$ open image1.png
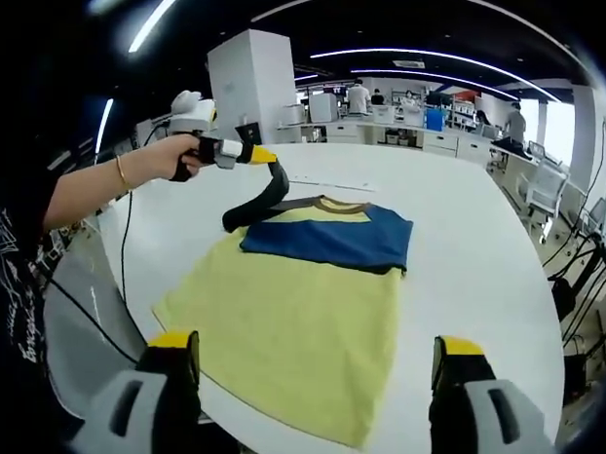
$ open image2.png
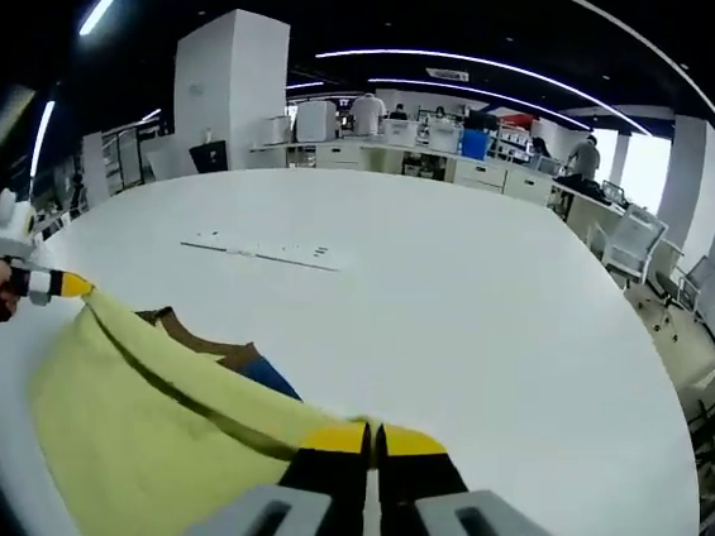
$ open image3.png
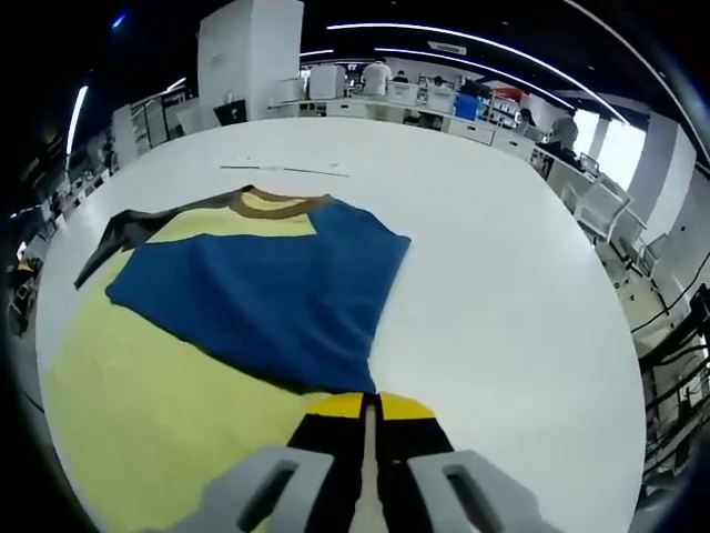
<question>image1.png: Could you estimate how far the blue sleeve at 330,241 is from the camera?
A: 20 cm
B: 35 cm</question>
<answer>B: 35 cm</answer>
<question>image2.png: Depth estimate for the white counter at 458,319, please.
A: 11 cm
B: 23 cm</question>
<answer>B: 23 cm</answer>
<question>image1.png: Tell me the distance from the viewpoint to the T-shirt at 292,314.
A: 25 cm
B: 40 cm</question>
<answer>A: 25 cm</answer>
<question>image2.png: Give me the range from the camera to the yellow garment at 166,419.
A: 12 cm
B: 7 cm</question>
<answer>A: 12 cm</answer>
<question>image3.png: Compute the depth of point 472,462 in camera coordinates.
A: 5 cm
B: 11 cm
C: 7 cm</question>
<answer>A: 5 cm</answer>
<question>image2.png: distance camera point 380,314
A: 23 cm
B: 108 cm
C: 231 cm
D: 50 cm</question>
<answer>A: 23 cm</answer>
